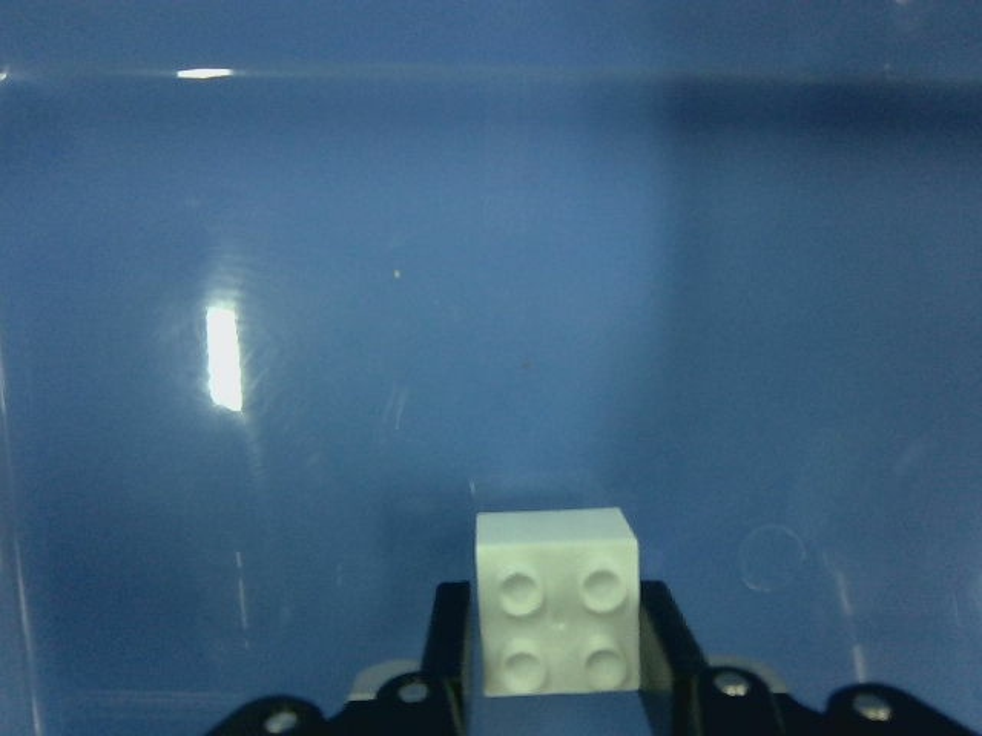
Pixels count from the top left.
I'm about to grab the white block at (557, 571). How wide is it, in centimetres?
3.2 cm
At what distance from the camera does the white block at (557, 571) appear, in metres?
0.143 m
